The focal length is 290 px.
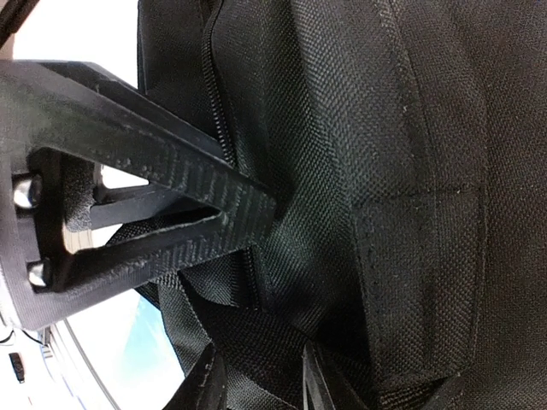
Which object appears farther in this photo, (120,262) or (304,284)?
(304,284)

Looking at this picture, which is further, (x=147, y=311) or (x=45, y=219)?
(x=147, y=311)

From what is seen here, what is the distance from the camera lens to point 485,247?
0.057 metres

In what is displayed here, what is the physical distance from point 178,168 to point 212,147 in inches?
1.53

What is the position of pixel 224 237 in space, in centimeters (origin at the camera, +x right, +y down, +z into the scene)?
(-1.2, 0.9, 8.1)

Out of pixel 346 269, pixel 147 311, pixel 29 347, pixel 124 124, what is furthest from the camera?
pixel 29 347

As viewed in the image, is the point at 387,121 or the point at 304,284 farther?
the point at 304,284

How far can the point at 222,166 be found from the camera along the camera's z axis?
0.071m

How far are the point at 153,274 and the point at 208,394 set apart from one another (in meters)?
0.035

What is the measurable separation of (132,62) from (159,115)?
0.185m

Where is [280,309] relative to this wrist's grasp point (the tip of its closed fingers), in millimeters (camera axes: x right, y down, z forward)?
(2, -15, 5)

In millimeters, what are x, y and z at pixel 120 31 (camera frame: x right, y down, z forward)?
(-157, -187, 252)

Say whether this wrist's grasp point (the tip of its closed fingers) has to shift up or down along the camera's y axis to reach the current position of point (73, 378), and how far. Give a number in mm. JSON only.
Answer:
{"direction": "down", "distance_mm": 167}

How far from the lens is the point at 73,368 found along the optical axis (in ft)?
0.876

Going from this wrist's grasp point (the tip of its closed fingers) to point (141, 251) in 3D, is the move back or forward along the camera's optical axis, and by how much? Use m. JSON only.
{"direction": "back", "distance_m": 0.021}

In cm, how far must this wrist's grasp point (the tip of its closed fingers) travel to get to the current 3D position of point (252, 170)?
6.4

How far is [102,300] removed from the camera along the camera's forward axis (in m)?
0.068

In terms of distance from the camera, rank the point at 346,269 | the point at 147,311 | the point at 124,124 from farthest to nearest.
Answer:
the point at 147,311 → the point at 346,269 → the point at 124,124

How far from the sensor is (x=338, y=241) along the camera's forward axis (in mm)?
81

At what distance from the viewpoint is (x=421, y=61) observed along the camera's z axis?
0.061 meters

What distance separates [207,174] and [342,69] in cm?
4.2

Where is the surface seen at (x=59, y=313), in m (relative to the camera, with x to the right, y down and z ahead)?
(-0.056, 0.029, 0.062)

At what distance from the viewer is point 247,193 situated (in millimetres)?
77

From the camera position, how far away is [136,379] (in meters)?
0.202

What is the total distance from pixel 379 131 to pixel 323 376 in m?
0.064

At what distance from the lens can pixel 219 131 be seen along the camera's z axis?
4.17 inches
